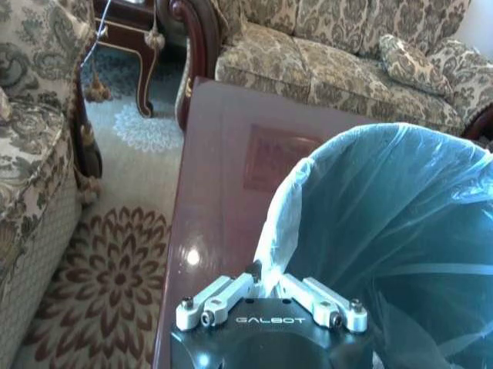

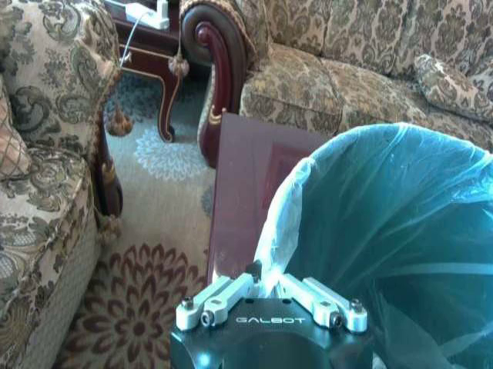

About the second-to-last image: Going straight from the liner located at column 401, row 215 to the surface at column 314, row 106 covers 893 mm.
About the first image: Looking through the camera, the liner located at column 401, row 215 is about 229 mm away.
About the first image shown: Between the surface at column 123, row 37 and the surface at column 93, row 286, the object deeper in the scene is the surface at column 123, row 37.
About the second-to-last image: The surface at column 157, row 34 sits 1267 mm from the camera.
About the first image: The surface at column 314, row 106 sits 1066 mm from the camera.
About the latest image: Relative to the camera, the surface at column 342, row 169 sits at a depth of 204 mm.
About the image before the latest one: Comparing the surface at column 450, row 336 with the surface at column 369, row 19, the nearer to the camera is the surface at column 450, row 336.
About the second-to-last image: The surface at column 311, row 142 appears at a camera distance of 877 mm.
